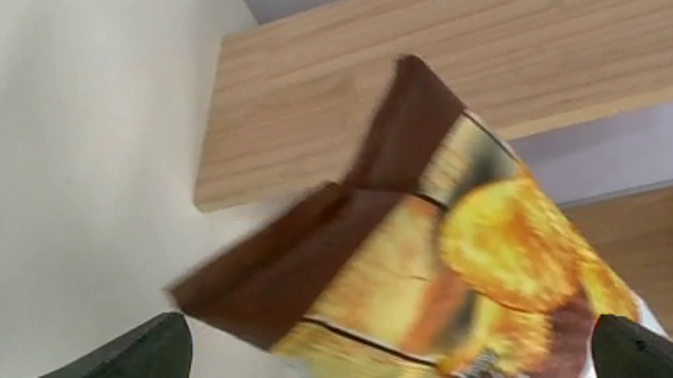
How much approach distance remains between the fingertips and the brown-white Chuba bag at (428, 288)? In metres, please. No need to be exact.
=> 0.07
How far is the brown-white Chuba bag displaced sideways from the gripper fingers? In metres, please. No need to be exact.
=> 0.01 right
